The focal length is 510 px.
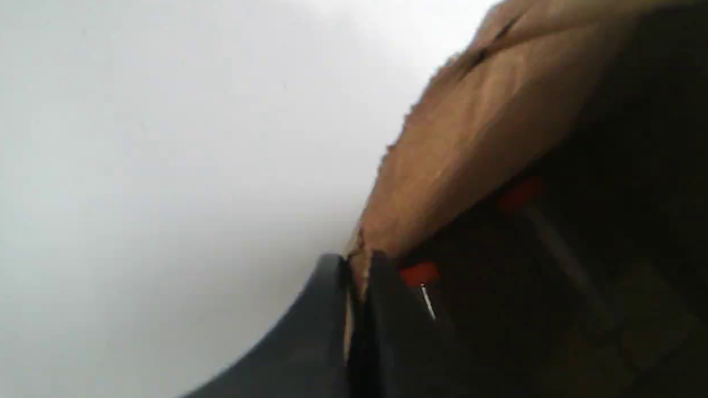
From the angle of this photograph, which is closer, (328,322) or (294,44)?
(328,322)

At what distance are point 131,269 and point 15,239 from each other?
85 mm

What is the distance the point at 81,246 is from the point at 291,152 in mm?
167

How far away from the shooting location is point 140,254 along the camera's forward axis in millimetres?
377

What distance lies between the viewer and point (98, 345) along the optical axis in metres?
0.37

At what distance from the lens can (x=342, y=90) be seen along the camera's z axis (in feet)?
1.31

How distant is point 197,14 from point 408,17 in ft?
0.55

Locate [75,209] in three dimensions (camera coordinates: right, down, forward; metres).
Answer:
(-0.204, 0.008, 0.376)

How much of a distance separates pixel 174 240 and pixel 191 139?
0.08 metres

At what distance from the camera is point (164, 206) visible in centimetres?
38.1

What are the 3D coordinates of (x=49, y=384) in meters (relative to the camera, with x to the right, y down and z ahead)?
(-0.212, 0.129, 0.362)

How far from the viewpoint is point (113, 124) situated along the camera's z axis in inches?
15.06

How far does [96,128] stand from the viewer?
15.01 inches

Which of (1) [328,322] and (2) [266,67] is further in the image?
(2) [266,67]

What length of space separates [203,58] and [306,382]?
0.37 metres

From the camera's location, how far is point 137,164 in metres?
0.38

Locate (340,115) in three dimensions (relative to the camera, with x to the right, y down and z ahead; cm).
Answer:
(-1.1, -6.6, 39.9)

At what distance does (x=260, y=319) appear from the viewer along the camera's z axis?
15.02 inches

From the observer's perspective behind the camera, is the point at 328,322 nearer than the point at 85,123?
Yes

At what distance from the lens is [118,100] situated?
0.38 meters

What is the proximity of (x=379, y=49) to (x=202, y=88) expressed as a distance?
142mm
